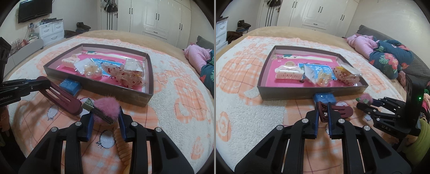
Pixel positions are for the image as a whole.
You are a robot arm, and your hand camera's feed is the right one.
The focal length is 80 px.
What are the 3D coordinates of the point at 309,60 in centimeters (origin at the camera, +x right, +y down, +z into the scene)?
(-5.0, -9.3, 30.5)

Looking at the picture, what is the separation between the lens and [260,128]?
9.1 cm

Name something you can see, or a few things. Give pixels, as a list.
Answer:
- dark red hair clip (338, 110)

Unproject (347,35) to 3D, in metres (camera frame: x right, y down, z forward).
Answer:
(0.883, -1.738, 2.434)

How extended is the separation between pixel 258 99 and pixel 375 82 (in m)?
0.464

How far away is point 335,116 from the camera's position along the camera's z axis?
90 millimetres

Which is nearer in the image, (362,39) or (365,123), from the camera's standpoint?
(365,123)

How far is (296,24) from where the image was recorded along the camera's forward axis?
1867 millimetres

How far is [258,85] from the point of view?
0.114 metres

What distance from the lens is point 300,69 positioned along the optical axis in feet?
0.662

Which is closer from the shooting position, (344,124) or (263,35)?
(344,124)

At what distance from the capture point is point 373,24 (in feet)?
4.723

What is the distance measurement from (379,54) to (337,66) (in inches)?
22.53

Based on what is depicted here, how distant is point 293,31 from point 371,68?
910 mm

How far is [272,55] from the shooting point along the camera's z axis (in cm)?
22.5

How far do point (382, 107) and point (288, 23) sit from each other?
2.714 m

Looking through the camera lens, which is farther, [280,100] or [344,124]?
[280,100]

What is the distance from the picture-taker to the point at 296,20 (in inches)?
69.24
